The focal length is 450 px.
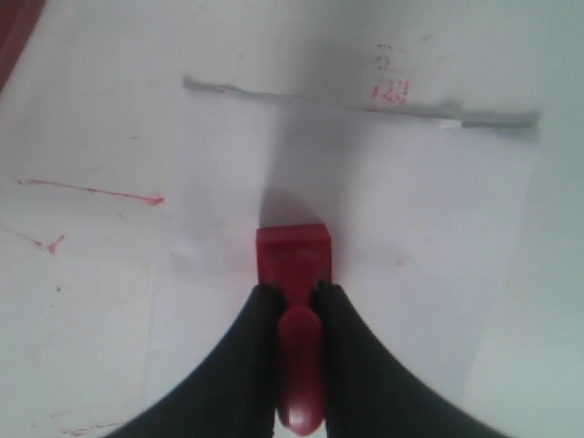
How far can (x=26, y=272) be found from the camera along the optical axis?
0.435 ft

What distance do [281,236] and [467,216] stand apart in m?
0.060

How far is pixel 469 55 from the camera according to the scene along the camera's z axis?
13.2 centimetres

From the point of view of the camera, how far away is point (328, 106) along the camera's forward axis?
0.131 metres

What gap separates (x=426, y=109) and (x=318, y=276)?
0.195 feet

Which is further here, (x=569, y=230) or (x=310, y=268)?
(x=569, y=230)

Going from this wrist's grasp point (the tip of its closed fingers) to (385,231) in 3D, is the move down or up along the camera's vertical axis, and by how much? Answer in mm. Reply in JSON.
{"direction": "up", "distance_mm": 22}

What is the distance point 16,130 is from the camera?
125 mm

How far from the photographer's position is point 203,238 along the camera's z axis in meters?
0.135

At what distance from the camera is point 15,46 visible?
119 mm

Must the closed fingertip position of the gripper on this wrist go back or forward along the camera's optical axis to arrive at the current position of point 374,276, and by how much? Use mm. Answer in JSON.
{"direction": "forward", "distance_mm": 23}

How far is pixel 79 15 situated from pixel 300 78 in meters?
0.061

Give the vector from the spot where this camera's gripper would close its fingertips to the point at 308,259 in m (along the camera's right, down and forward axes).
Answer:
(0.003, -0.015, 0.001)

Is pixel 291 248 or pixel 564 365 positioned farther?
pixel 564 365

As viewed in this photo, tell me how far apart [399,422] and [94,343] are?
0.108 metres

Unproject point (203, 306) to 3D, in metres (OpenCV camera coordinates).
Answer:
(-0.027, 0.033, 0.139)

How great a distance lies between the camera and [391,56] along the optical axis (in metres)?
0.130

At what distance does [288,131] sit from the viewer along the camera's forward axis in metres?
0.131

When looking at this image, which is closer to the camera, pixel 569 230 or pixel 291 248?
pixel 291 248

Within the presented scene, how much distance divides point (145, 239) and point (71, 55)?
0.179 feet

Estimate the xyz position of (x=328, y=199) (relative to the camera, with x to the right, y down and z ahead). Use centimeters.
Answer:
(1.2, 0.0, 13.6)

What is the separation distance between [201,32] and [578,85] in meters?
0.112

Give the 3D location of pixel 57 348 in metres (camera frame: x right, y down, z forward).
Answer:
(-0.071, 0.045, 0.138)

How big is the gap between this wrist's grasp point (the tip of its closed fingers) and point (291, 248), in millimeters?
18

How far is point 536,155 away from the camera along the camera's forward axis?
5.49 inches
